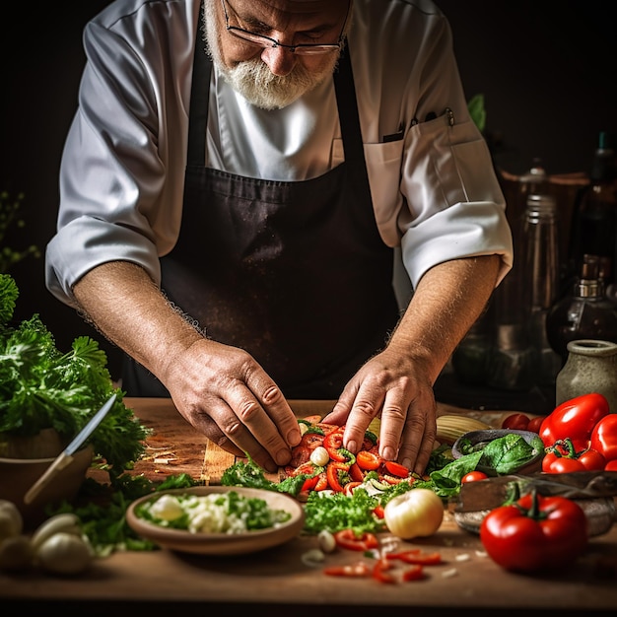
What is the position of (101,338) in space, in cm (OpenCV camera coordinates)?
(-83, 12, 367)

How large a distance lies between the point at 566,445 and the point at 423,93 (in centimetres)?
114

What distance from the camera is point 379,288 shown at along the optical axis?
297 cm

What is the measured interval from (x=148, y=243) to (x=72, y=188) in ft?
0.93

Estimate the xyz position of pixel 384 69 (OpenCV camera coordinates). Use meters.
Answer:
(0.23, -0.71, 2.73)

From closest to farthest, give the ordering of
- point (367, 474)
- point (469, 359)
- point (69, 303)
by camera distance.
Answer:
point (367, 474) < point (69, 303) < point (469, 359)

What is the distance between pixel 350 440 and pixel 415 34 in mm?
1339

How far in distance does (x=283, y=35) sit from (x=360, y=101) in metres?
0.47

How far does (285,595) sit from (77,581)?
346mm

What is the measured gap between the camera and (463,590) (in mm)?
1523

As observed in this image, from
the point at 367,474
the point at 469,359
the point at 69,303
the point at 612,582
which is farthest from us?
the point at 469,359

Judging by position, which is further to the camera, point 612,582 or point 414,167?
point 414,167

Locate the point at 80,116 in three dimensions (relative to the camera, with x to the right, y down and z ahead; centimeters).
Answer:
(-65, -55, 262)

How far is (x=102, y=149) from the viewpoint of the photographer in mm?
2533

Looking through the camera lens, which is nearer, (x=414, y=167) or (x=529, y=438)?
(x=529, y=438)

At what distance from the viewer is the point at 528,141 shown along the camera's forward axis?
4.04 meters

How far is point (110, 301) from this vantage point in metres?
2.34

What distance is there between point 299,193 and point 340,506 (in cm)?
113

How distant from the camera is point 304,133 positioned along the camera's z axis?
268cm

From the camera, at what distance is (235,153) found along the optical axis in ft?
8.83

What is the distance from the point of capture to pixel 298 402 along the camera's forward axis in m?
2.71

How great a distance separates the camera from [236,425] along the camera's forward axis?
210 centimetres

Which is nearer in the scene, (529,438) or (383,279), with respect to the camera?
(529,438)
